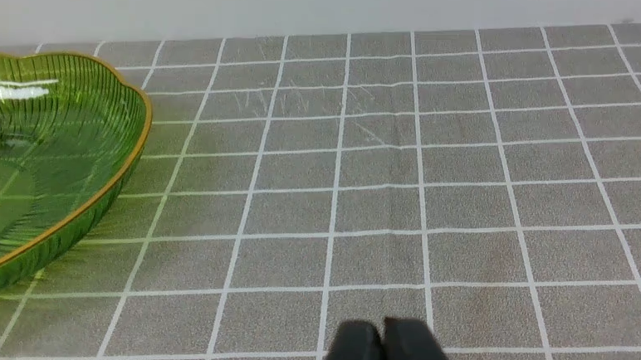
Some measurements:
the spot at column 521, row 350 z distance from camera (millimeters) ... 313
Euclidean distance the spot at column 467, row 186 to the spot at column 521, row 350 (millimeters) ... 120
3D distance between the spot at column 177, row 118 and the spot at column 115, row 218 (millimeters) ... 105
the spot at column 177, row 118 or the spot at column 92, row 285 farther away ... spot at column 177, row 118
Distance (the spot at column 415, row 124, the spot at column 434, row 123) (millimeters) ... 12
the spot at column 415, row 124 depth (millimeters) ... 468
